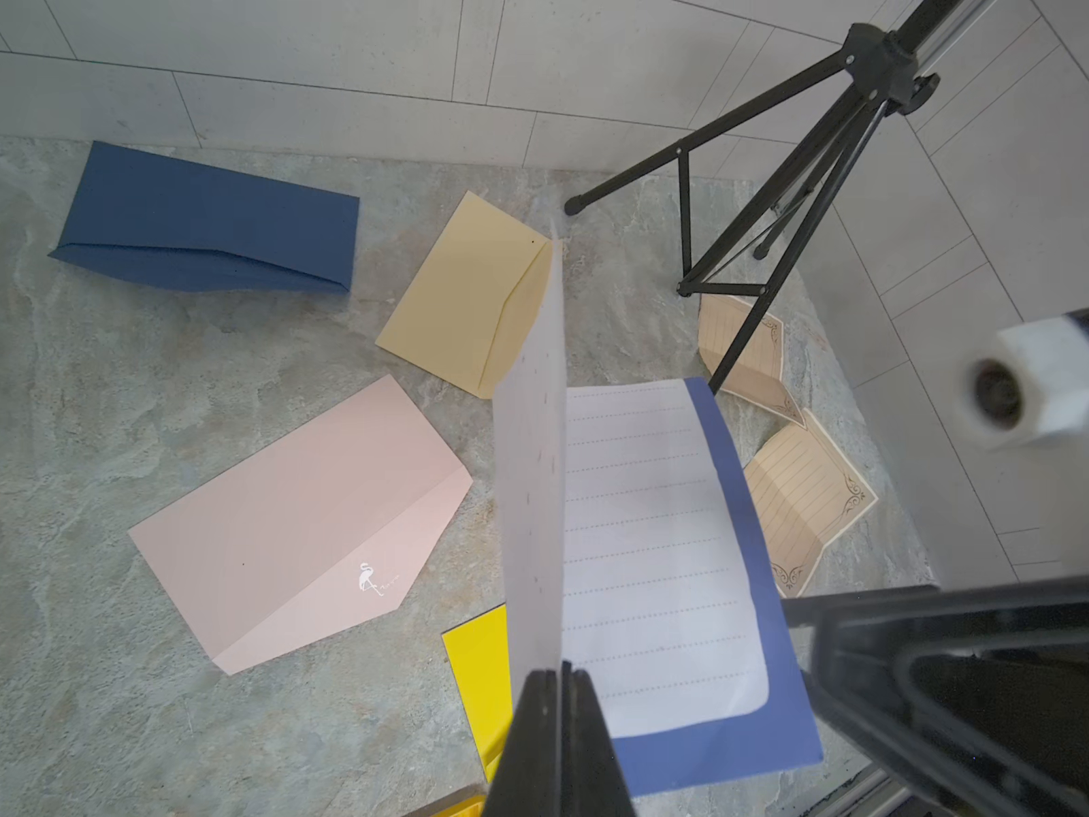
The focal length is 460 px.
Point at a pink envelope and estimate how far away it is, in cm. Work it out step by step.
Location: (289, 551)
Edges: (265, 448), (368, 619)
Apparent span = √((368 − 265)² + (619 − 448)²) = 200 px
True span ≈ 15.4 cm
Distance from the camera = focal length × true span ÷ apparent span = 460 × 15.4 ÷ 200 = 35.4 cm
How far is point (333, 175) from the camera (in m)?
0.47
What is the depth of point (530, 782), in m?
0.06
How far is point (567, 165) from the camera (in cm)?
58.9
